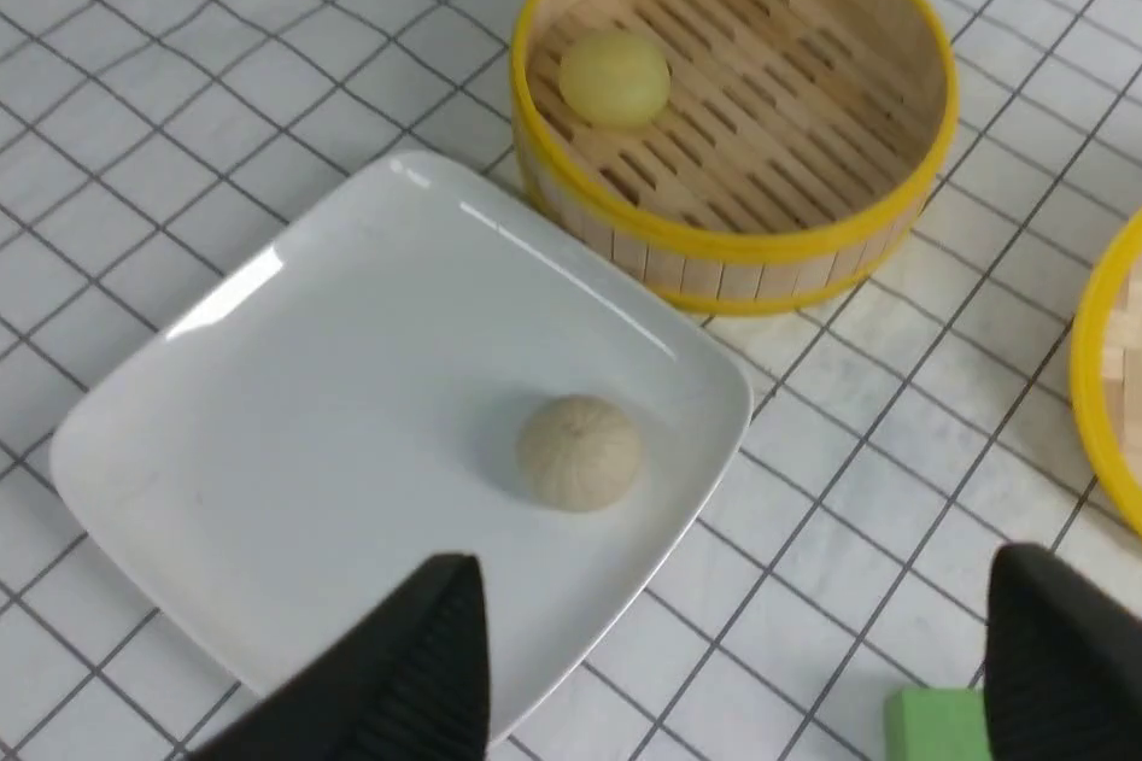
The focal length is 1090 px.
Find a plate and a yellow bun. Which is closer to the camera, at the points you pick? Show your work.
Plate: at (282, 457), depth ≈ 48.7 cm
Yellow bun: at (614, 71), depth ≈ 53.9 cm
Compare the depths: 48.7 < 53.9
Answer: plate
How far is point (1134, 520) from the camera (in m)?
0.49
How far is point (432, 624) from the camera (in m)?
0.10
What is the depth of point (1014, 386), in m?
0.53
